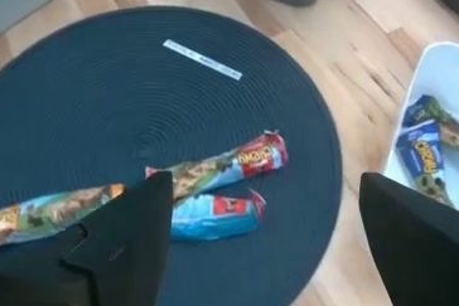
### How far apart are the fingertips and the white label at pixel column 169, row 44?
382 millimetres

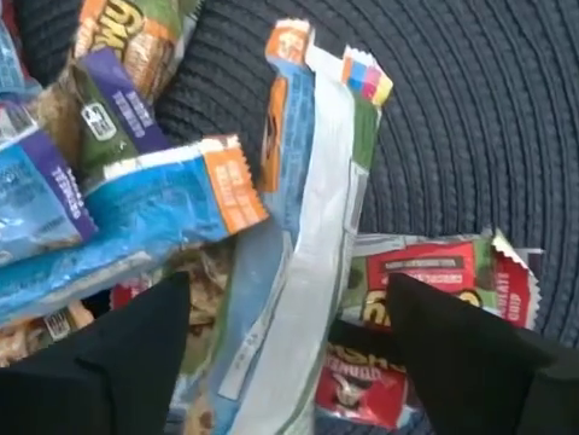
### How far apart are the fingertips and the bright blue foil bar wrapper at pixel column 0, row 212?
83 millimetres

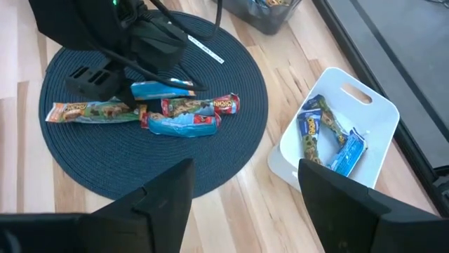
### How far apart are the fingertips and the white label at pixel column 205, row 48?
388 millimetres

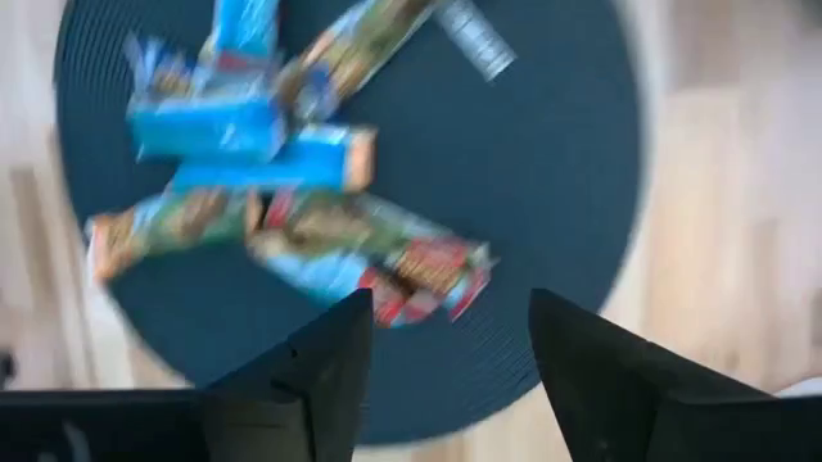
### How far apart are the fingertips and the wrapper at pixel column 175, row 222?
217 millimetres

